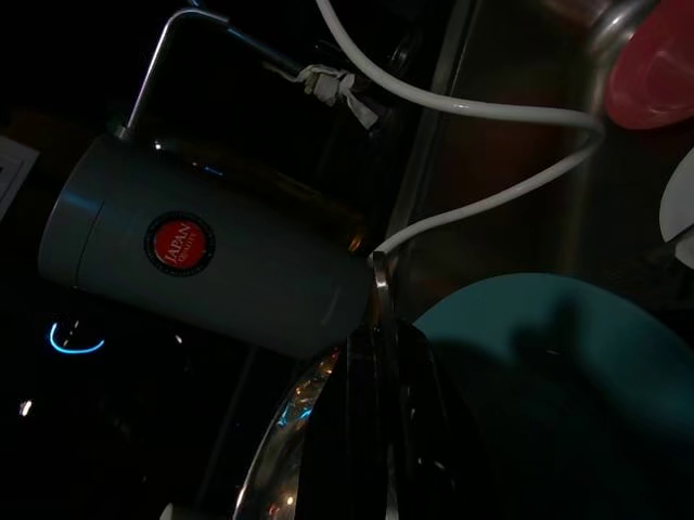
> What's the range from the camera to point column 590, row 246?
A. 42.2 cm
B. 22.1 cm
A
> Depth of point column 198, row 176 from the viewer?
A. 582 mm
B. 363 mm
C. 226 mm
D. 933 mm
B
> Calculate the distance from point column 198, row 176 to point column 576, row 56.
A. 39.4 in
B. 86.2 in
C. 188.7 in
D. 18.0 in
D
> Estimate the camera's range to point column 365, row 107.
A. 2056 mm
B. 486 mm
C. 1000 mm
B
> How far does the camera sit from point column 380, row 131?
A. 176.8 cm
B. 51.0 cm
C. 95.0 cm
B
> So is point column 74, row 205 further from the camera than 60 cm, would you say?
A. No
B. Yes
A
